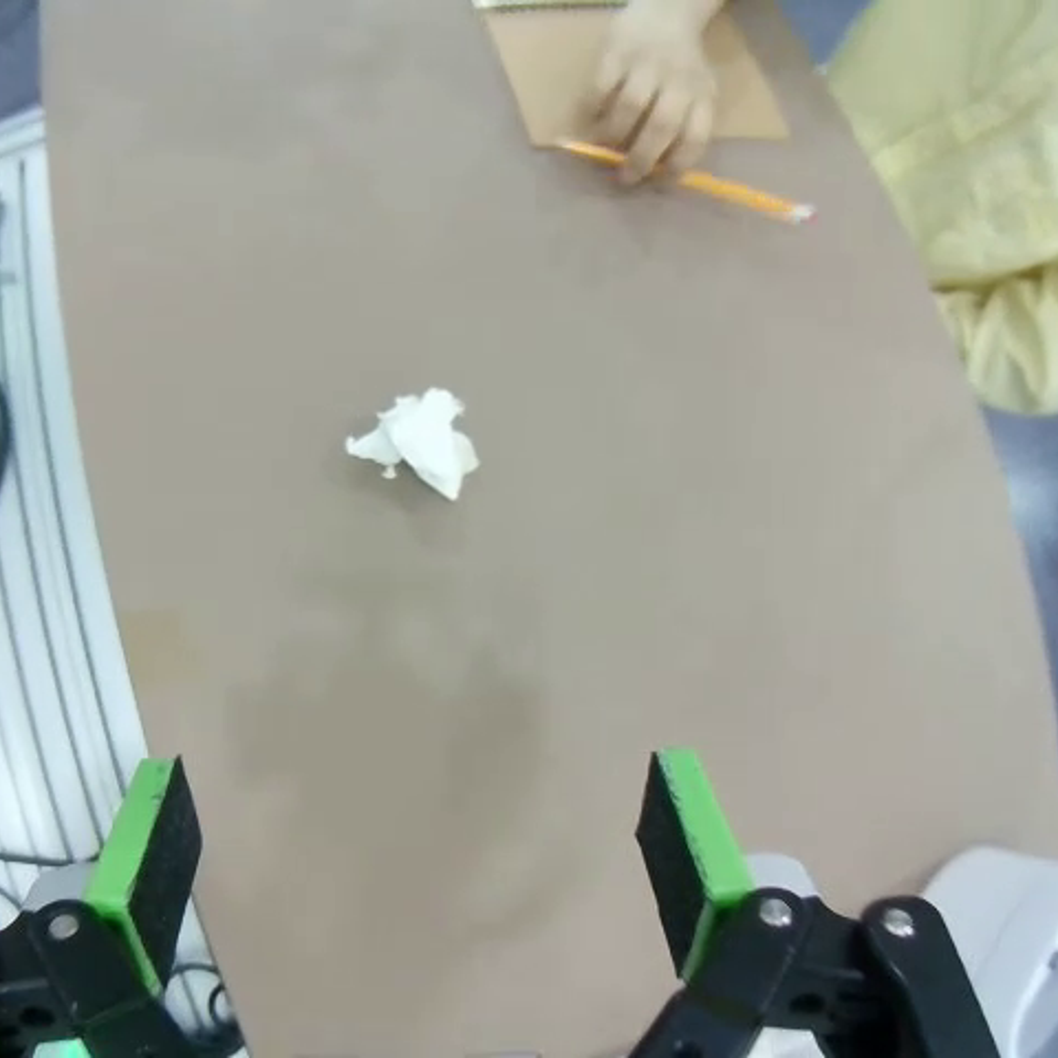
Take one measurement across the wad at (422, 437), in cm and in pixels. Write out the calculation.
Actual size ≈ 6.0 cm
Endpoints: (381, 412), (473, 469)
Apparent size = √((473 − 381)² + (469 − 412)²) = 108 px
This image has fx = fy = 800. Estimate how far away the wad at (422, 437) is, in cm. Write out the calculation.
Distance from the camera = focal length × actual size / apparent size = 800 × 6.0 / 108 = 44.4 cm
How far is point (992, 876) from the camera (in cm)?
38.1
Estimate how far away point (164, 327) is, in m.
0.452
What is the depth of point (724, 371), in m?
0.470
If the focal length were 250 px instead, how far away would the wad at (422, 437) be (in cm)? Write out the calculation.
Distance from the camera = focal length × actual size / apparent size = 250 × 6.0 / 108 = 13.9 cm
